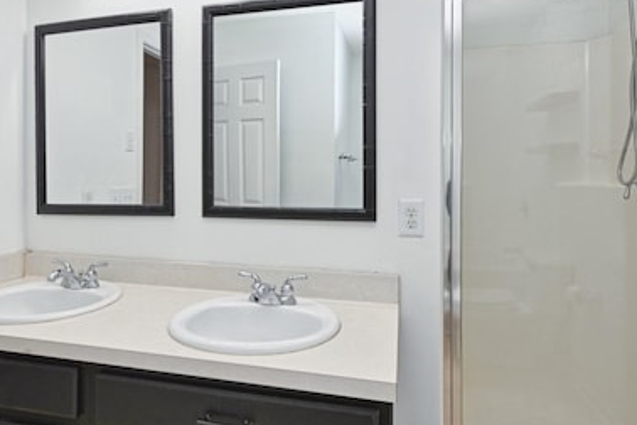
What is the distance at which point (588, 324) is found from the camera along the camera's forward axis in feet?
5.63

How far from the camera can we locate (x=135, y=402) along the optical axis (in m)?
1.04

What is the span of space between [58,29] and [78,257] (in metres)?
0.83

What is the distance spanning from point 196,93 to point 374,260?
0.79 metres

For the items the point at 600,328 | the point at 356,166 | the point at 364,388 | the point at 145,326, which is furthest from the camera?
the point at 600,328

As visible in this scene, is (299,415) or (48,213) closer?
(299,415)

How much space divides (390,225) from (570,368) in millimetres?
895

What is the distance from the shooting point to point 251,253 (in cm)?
151

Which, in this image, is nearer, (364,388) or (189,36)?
(364,388)

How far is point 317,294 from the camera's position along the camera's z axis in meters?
1.45

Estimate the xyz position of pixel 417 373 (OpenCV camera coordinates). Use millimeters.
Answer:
(282, 466, 1433)

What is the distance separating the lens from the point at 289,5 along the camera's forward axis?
1.40 metres

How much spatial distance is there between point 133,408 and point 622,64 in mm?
1789

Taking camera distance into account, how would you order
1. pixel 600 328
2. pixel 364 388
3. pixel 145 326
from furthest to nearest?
pixel 600 328, pixel 145 326, pixel 364 388

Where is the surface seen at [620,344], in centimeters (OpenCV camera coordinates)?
(102, 44, 169)

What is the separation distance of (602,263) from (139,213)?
1.62 metres

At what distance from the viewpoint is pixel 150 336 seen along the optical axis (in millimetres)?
1105

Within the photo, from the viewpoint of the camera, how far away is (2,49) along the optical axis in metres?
1.53

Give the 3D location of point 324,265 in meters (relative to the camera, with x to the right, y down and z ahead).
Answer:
(0.01, 0.16, 1.46)

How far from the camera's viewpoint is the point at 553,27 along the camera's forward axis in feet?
5.30

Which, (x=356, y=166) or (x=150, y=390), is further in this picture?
(x=356, y=166)

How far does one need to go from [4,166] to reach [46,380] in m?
0.89

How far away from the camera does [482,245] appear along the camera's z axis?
1.68 metres
